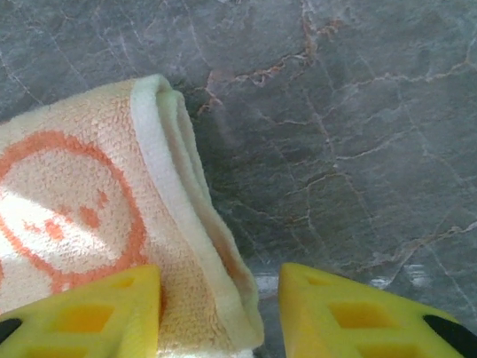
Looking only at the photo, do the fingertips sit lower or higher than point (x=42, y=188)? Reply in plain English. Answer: The fingertips are lower in the photo.
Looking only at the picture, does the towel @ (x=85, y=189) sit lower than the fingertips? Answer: No.
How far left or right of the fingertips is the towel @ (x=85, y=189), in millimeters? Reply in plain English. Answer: The lateral move that lines the hand up with the towel @ (x=85, y=189) is 37 millimeters left.
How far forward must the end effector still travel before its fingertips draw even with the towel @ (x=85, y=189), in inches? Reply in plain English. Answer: Only counting the approach direction, the towel @ (x=85, y=189) is forward of the fingertip plane by 0.5 inches.
